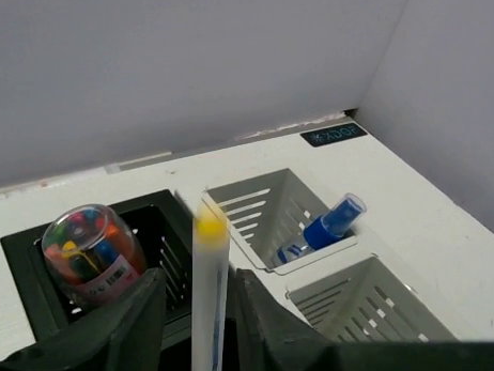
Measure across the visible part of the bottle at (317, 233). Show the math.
Actual size ≈ 1.8 cm
Edges: (310, 224), (326, 245)
Size in the image = √((326 - 310)² + (245 - 224)²) = 26 px
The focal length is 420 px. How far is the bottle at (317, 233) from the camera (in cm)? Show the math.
Distance from the camera = focal length · actual size / size in the image = 420 · 1.8 / 26 = 29.1 cm
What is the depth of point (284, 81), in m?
0.568
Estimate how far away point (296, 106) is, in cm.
61.7
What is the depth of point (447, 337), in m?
0.238
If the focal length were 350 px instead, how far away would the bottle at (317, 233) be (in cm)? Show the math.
Distance from the camera = focal length · actual size / size in the image = 350 · 1.8 / 26 = 24.2 cm
